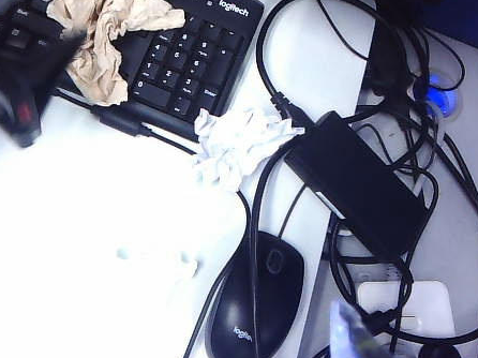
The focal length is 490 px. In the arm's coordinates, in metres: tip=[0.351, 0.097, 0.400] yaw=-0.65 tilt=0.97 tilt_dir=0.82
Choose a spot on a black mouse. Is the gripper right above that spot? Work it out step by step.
Black mouse: at (257, 301)
Where the gripper would land: (124, 337)
Error right in the image: about 0.096 m
Error up in the image: about 0.026 m
Image right, in the arm's axes = (cos(yaw), sin(yaw)) = (cos(-0.65), sin(-0.65)) = (0.796, -0.605)
Image up, in the arm's axes = (-sin(yaw), cos(yaw)) = (0.605, 0.796)
Move = error right * image right + error up * image up = 0.096 * (0.796, -0.605) + 0.026 * (0.605, 0.796) = (0.092, -0.037) m
Target = tip + move = (0.351, 0.097) + (0.092, -0.037) = (0.443, 0.060) m
Distance to move = sqrt(0.092^2 + (-0.037)^2) = 0.099 m
Lined up (within 0.02 m)? 0.099 >= 0.02, so no
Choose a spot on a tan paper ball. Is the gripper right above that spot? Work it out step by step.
Tan paper ball: at (106, 14)
Where the gripper would land: (124, 337)
Error right in the image: about -0.034 m
Error up in the image: about 0.244 m
Image right, in the arm's axes = (cos(yaw), sin(yaw)) = (cos(-0.65), sin(-0.65)) = (0.796, -0.605)
Image up, in the arm's axes = (-sin(yaw), cos(yaw)) = (0.605, 0.796)
Move = error right * image right + error up * image up = -0.034 * (0.796, -0.605) + 0.244 * (0.605, 0.796) = (0.121, 0.215) m
Target = tip + move = (0.351, 0.097) + (0.121, 0.215) = (0.472, 0.312) m
Distance to move = sqrt(0.121^2 + 0.215^2) = 0.247 m
Lined up (within 0.02 m)? 0.247 >= 0.02, so no
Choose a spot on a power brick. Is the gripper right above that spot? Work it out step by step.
Power brick: at (357, 184)
Where the gripper would land: (124, 337)
Error right in the image: about 0.193 m
Error up in the image: about 0.126 m
Image right, in the arm's axes = (cos(yaw), sin(yaw)) = (cos(-0.65), sin(-0.65)) = (0.796, -0.605)
Image up, in the arm's axes = (-sin(yaw), cos(yaw)) = (0.605, 0.796)
Move = error right * image right + error up * image up = 0.193 * (0.796, -0.605) + 0.126 * (0.605, 0.796) = (0.230, -0.016) m
Target = tip + move = (0.351, 0.097) + (0.230, -0.016) = (0.581, 0.081) m
Distance to move = sqrt(0.230^2 + (-0.016)^2) = 0.231 m
Lined up (within 0.02 m)? 0.231 >= 0.02, so no
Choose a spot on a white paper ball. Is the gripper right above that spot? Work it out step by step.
White paper ball: at (239, 143)
Where the gripper would land: (124, 337)
Error right in the image: about 0.084 m
Error up in the image: about 0.151 m
Image right, in the arm's axes = (cos(yaw), sin(yaw)) = (cos(-0.65), sin(-0.65)) = (0.796, -0.605)
Image up, in the arm's axes = (-sin(yaw), cos(yaw)) = (0.605, 0.796)
Move = error right * image right + error up * image up = 0.084 * (0.796, -0.605) + 0.151 * (0.605, 0.796) = (0.158, 0.069) m
Target = tip + move = (0.351, 0.097) + (0.158, 0.069) = (0.509, 0.166) m
Distance to move = sqrt(0.158^2 + 0.069^2) = 0.172 m
Lined up (within 0.02 m)? 0.172 >= 0.02, so no
